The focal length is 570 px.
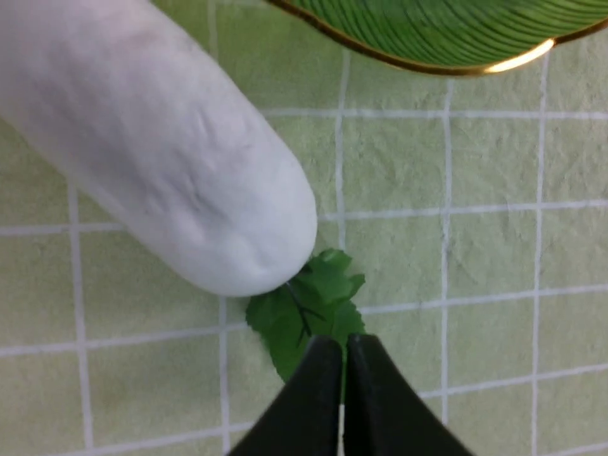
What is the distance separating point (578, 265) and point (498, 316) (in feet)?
0.16

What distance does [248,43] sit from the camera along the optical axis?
20.8 centimetres

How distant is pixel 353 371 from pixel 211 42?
0.14m

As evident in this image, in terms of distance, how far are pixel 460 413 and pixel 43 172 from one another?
193 millimetres

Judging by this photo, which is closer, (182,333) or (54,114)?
(54,114)

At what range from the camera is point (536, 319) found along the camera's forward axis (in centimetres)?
25.8

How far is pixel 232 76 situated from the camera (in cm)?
20.7

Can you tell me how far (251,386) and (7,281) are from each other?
0.09 m

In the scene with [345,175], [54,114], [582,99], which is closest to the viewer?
[54,114]

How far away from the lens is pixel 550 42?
0.672 ft

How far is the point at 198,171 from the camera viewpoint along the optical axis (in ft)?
0.52

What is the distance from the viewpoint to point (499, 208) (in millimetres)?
247

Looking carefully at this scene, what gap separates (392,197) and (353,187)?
0.02 m

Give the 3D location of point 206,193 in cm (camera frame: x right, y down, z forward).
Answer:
(-2.7, -1.0, 16.0)

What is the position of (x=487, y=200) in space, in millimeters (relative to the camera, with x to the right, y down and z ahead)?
(80, -12, 245)

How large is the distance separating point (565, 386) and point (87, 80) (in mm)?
242

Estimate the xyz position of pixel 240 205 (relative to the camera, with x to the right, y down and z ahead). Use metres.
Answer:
(-0.018, -0.006, 0.164)

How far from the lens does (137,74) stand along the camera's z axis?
15.3 centimetres

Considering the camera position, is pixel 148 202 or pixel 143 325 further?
pixel 143 325

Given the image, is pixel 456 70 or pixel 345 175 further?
pixel 345 175

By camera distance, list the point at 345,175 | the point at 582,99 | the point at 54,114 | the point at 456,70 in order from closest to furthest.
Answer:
the point at 54,114, the point at 456,70, the point at 345,175, the point at 582,99

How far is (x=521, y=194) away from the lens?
0.820ft

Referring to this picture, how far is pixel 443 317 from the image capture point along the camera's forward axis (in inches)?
9.59
